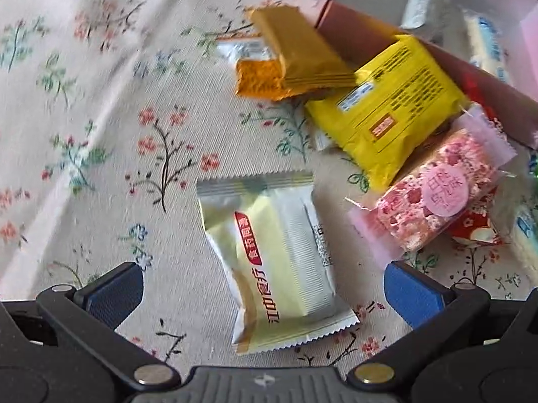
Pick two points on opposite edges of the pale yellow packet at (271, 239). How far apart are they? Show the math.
Physical span ≈ 8.4 cm
Opposite edges: (256, 175), (298, 345)
Span in pixels = √((298 − 256)² + (345 − 175)²) = 175 px
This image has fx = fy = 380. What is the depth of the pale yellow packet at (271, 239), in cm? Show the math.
Depth = focal length × physical span / span in pixels = 380 × 8.4 / 175 = 18.2 cm
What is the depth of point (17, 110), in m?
0.186
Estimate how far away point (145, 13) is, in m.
0.230
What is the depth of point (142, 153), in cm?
19.2
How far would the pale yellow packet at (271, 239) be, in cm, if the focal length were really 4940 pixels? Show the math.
Depth = focal length × physical span / span in pixels = 4940 × 8.4 / 175 = 237.1 cm
